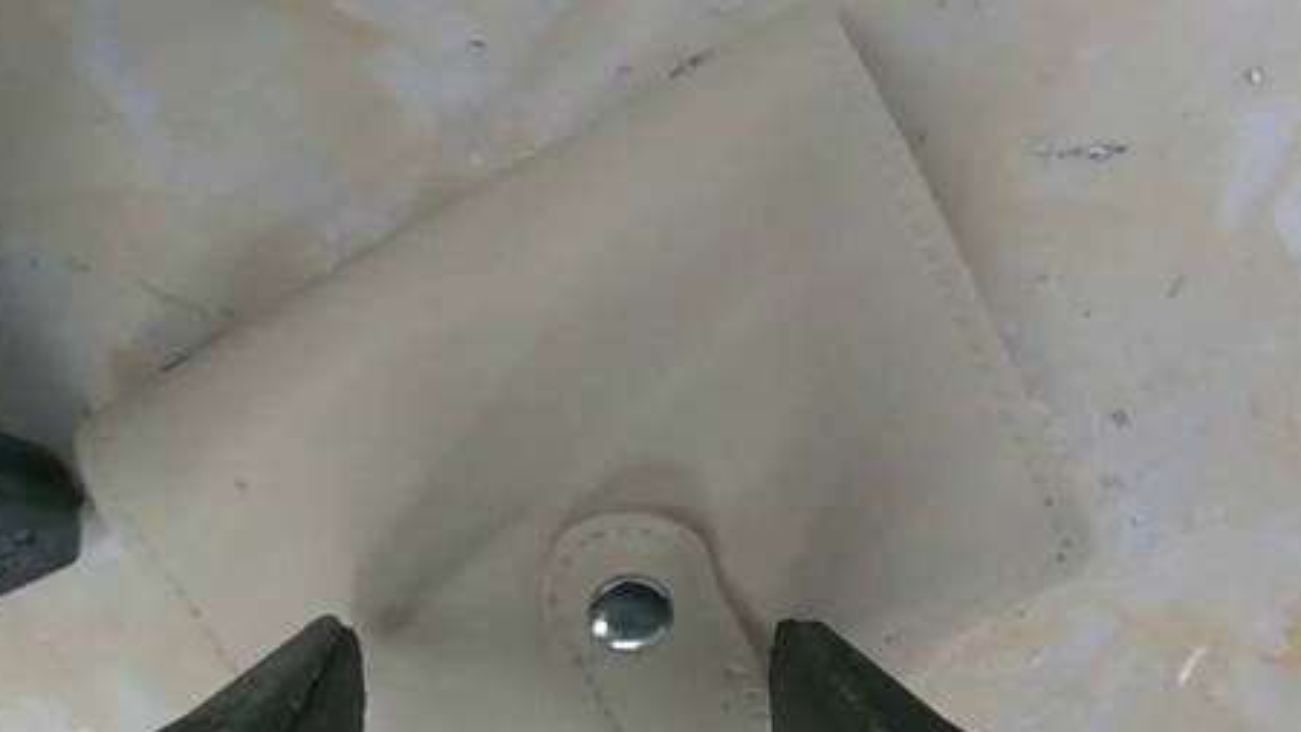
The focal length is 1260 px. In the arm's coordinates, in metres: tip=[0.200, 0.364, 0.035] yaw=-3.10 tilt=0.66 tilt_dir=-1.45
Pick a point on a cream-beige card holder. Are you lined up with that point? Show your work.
Cream-beige card holder: pixel (651, 374)
Spot straight below the gripper: (575, 628)
Error right in the picture ≈ 0.009 m
Error up in the picture ≈ 0.032 m
Picture right, in the arm's axes = (cos(yaw), sin(yaw)) = (cos(-3.10), sin(-3.10)) = (-0.999, -0.042)
Picture up, in the arm's axes = (-sin(yaw), cos(yaw)) = (0.042, -0.999)
Move = error right × picture right + error up × picture up = 0.009 × (-0.999, -0.042) + 0.032 × (0.042, -0.999) = (-0.008, -0.032) m
Target = tip + move = (0.200, 0.364) + (-0.008, -0.032) = (0.192, 0.332) m
Length of the move = √((-0.008)² + (-0.032)²) = 0.033 m
Lined up (within 0.02 m)? 0.033 ≥ 0.02, so no
